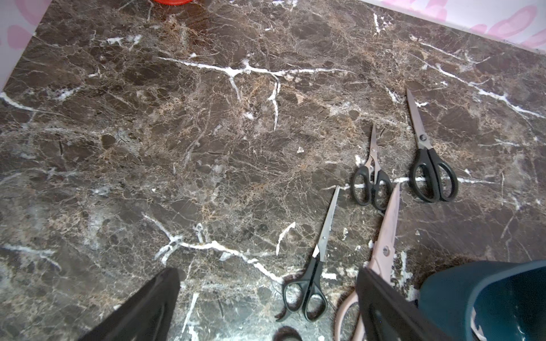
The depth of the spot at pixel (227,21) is 293 mm.
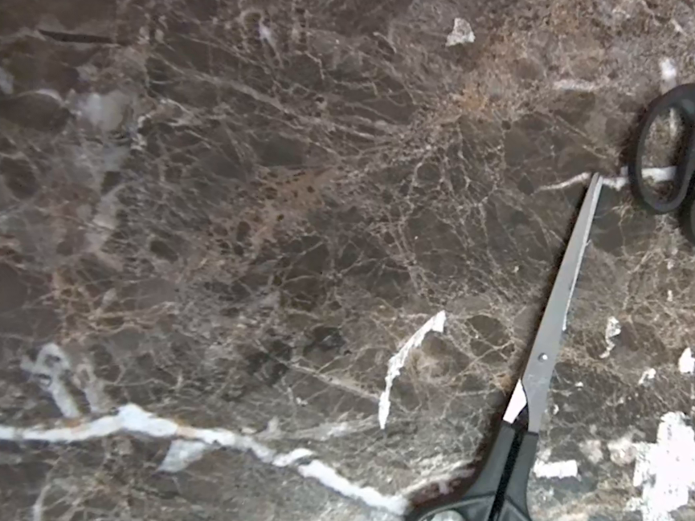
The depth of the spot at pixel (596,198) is 189 mm.
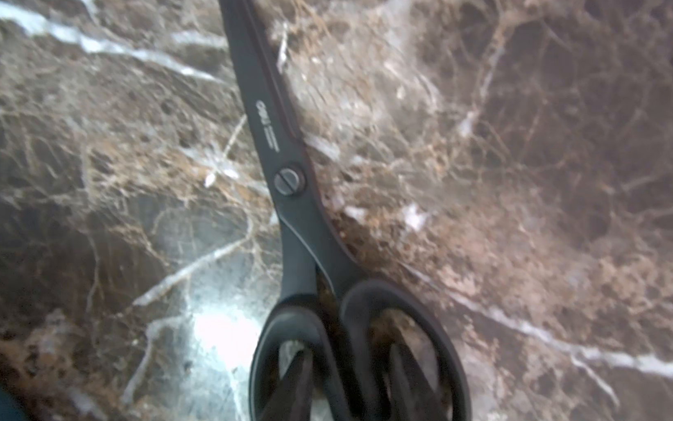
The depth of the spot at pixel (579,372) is 97 mm.
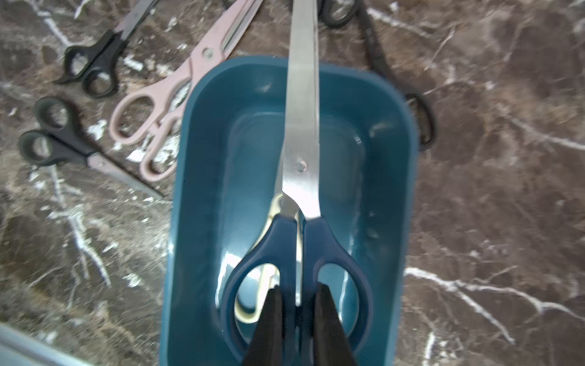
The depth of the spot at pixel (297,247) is 95 mm.
